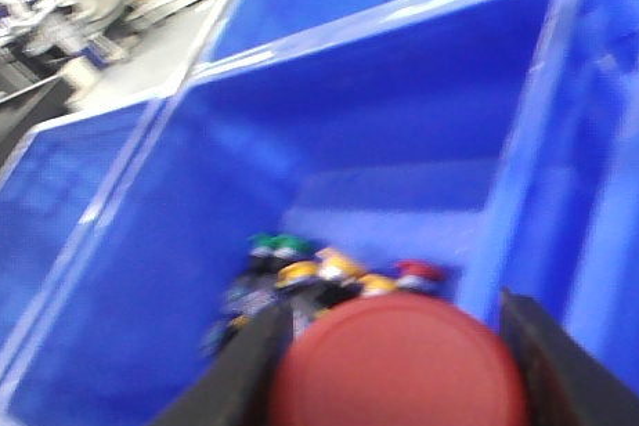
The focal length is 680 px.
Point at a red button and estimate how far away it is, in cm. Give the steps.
Position in the image: (397, 396)
Opposite edges: (270, 402), (526, 402)
Span in pixels = 526 − 270 = 256 px
Real span ≈ 3.5 cm
Distance from the camera = focal length × real span ÷ span in pixels = 680 × 3.5 ÷ 256 = 9.3 cm
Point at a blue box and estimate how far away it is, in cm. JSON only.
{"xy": [2, 257], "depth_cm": 93.3}
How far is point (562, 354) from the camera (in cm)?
9.1
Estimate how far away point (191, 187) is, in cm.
63.2
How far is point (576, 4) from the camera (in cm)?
32.8
